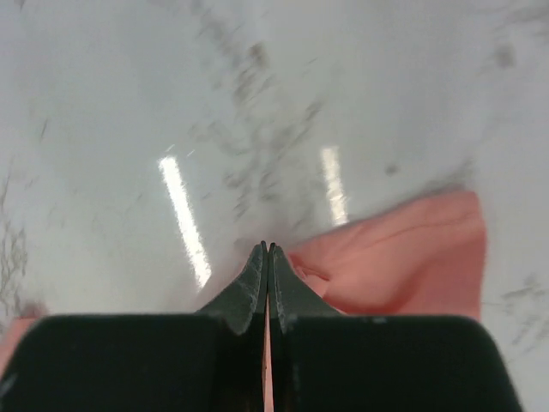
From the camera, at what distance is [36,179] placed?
0.191 m

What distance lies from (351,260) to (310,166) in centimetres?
6.2

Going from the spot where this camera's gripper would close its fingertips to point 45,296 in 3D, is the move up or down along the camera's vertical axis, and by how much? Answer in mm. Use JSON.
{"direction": "down", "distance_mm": 37}

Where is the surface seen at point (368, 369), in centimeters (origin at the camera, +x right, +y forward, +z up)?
(0.9, 3.0, -1.5)

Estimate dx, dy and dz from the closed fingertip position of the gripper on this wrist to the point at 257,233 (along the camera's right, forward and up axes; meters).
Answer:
(-0.007, 0.052, 0.004)

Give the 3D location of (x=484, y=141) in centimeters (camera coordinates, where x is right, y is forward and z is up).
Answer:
(11.9, 18.7, 3.7)

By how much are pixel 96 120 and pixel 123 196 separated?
1.74 inches

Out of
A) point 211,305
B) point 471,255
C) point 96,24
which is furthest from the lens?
point 471,255

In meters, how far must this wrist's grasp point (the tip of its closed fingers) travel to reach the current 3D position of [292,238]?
0.055

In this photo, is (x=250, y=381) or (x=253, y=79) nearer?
(x=250, y=381)

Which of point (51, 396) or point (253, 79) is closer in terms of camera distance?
point (51, 396)

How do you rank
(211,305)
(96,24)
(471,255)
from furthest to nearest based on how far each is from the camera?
(471,255)
(96,24)
(211,305)

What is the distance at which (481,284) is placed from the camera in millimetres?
199

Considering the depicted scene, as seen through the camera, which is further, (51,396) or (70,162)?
(70,162)

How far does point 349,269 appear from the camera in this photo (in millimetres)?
202

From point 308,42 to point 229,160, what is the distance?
74 millimetres

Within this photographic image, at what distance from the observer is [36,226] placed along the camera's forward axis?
199 millimetres

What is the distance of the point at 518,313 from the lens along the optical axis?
218 millimetres

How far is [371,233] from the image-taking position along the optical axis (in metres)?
0.197

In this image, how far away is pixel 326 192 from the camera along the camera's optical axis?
19.4 centimetres

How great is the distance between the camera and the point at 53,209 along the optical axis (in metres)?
0.196

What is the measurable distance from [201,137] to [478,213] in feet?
0.533

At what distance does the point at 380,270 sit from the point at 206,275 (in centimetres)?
10.6

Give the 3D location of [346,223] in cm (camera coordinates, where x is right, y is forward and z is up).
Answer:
(4.4, 20.0, -1.0)

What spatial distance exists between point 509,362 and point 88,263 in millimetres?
287

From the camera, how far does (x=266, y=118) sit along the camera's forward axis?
18.2cm

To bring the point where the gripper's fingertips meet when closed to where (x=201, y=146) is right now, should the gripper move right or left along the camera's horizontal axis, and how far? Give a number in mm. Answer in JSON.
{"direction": "left", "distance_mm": 38}
